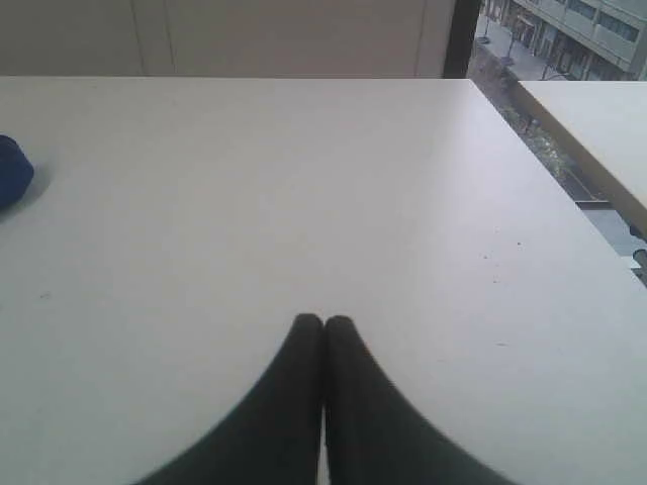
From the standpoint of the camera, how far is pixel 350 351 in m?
0.098

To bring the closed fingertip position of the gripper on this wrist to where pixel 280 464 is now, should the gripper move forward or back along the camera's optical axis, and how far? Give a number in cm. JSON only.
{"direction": "back", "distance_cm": 5.8}

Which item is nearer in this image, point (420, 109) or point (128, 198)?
point (128, 198)

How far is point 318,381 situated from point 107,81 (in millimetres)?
694

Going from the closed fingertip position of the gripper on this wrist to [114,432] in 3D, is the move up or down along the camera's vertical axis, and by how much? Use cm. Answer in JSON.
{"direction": "down", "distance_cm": 7.8}

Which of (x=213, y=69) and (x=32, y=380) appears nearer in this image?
(x=32, y=380)

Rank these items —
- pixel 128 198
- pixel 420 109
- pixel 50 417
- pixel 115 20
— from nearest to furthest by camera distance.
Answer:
pixel 50 417 < pixel 128 198 < pixel 420 109 < pixel 115 20

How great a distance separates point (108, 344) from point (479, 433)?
0.223 meters

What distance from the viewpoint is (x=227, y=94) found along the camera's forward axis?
0.655 meters

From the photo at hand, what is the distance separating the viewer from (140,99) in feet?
2.074

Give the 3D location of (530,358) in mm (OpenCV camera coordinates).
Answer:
(128, 84, 309)

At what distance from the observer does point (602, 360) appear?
1.016ft

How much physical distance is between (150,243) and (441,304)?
227 millimetres

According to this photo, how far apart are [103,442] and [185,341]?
7.3cm

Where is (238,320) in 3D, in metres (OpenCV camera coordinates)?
(-0.055, 0.065, 0.329)

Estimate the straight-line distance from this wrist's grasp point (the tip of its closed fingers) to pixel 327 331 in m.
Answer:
0.014

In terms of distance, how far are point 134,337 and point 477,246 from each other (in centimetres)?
26.3

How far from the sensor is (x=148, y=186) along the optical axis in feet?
1.522

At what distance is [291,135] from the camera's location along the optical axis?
0.558 meters

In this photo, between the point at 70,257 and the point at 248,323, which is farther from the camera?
the point at 70,257

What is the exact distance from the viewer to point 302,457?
64 millimetres

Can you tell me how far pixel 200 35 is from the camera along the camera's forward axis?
0.810 m

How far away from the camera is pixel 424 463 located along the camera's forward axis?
0.208 feet

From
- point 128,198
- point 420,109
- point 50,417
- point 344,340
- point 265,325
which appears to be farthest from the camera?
point 420,109

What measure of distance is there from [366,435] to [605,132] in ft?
2.277

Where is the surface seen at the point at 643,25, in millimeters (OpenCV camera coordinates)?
(1199, -735, 1872)

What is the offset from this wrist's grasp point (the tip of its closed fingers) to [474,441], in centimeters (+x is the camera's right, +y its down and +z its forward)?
(8.0, 8.3, 14.3)
